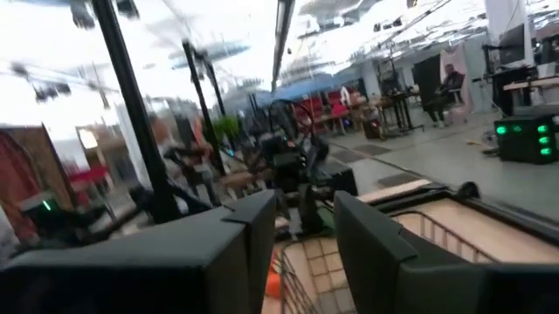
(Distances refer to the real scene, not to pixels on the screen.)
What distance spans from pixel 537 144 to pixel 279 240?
311.8 centimetres

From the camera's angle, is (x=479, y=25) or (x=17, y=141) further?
(x=479, y=25)

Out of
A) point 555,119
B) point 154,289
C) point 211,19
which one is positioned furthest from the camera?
point 211,19

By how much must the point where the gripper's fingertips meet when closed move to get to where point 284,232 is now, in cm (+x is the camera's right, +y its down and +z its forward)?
(0.5, 18.2, 63.8)

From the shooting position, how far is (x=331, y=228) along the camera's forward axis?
2.354 feet

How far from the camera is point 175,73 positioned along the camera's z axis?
401.9 cm

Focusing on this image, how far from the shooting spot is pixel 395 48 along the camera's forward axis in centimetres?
483.5

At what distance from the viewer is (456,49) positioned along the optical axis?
438.2 centimetres

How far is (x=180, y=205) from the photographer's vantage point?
30.28 inches

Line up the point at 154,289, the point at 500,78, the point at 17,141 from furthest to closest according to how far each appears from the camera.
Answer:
the point at 500,78
the point at 17,141
the point at 154,289

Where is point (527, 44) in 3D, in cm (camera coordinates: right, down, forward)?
(269.6, -120.9, 304.7)

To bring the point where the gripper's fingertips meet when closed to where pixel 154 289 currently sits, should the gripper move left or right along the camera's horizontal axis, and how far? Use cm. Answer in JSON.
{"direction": "left", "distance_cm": 2.6}

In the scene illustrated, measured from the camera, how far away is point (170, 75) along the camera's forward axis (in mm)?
3998

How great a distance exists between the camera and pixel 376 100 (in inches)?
197.76

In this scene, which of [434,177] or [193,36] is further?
[193,36]

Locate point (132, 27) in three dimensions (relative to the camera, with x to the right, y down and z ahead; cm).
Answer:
(-178.9, -158.2, 345.1)

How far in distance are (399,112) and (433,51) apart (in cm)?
114.5

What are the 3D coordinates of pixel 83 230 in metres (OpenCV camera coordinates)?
(-0.511, 0.195, 0.738)

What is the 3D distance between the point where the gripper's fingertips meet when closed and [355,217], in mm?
29

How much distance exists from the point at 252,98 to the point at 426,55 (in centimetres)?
306.5

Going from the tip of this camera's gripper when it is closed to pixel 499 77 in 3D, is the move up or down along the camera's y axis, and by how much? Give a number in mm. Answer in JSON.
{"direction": "up", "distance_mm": 903}

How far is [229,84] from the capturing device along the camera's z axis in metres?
4.598

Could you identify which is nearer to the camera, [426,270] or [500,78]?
[426,270]

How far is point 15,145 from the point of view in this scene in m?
2.281

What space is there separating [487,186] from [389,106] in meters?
2.859

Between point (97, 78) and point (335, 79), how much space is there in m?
3.618

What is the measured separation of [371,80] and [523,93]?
91.81 inches
